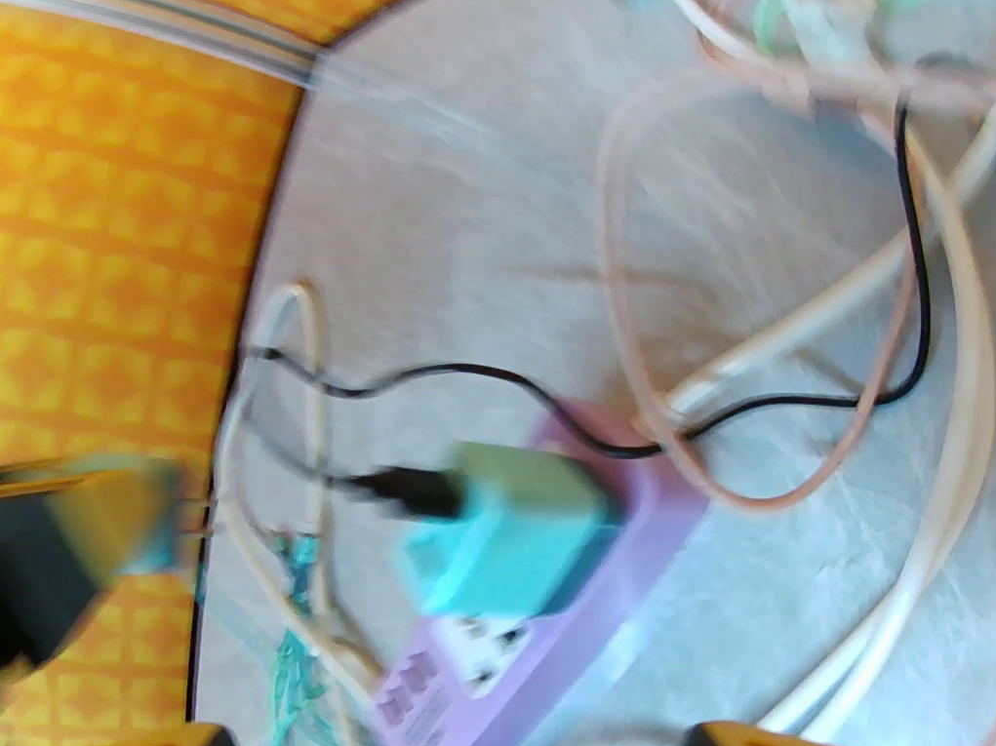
are my fingertips left of the teal adapter at pixel (535,529)?
[A] No
[B] Yes
B
If the camera-carrying gripper advances 20 centimeters, do the fingertips travel past the point even with the purple power strip at pixel (448,723)?
[A] Yes
[B] No
A
How far should the purple power strip at pixel (448,723) move left/right, up/down and forward/back, in the camera's frame, to reach where the teal adapter at pixel (535,529) is?
[A] right 2.0 centimeters, then up 8.0 centimeters, then back 6.1 centimeters
[B] right 2.0 centimeters, then down 8.0 centimeters, then back 6.1 centimeters
A
